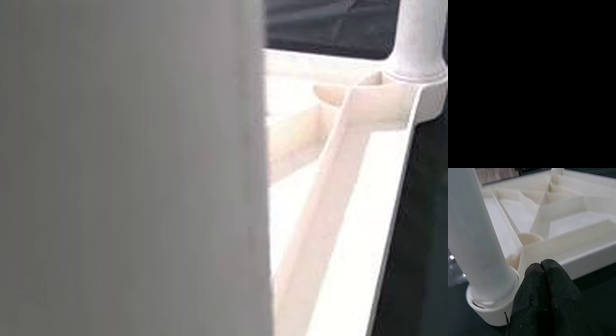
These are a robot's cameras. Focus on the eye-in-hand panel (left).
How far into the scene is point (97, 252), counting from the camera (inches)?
about 2.5 in
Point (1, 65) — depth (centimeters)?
about 5.1 cm
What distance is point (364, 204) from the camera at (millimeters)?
about 403 mm
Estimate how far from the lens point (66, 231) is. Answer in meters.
about 0.060 m
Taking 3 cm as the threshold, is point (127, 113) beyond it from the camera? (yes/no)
yes
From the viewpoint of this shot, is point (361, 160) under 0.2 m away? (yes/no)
no
